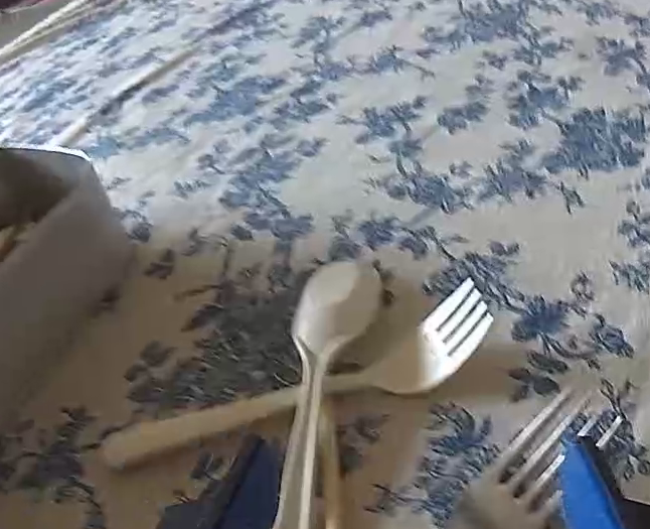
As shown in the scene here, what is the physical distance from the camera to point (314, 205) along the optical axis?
0.976 feet

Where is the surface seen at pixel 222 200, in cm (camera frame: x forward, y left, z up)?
(31.7, 5.3, 3.3)

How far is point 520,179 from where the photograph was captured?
28.0 cm

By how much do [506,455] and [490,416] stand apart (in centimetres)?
1.7

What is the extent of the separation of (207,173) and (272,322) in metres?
0.126

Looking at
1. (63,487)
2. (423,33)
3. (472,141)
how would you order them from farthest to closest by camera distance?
(423,33) → (472,141) → (63,487)

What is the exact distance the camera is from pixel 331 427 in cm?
20.0

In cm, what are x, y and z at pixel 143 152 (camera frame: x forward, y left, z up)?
(37.7, 11.6, 7.0)

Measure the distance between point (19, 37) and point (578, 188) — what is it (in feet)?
2.412

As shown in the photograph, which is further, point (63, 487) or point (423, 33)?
point (423, 33)

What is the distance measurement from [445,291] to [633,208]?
0.097m

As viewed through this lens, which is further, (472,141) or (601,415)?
(472,141)

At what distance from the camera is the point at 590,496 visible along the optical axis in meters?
0.091

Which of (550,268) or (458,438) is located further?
(550,268)

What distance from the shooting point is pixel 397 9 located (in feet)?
1.539

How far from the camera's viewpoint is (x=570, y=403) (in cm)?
19.0

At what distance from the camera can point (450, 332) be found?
0.209 metres

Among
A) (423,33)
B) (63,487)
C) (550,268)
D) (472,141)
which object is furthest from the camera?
(423,33)

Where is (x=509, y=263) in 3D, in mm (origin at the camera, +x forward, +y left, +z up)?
(243, -74, 1)

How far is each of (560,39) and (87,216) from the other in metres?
0.320

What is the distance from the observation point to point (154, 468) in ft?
0.685

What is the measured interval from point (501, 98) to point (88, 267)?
0.239m

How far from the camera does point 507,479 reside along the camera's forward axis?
175 mm
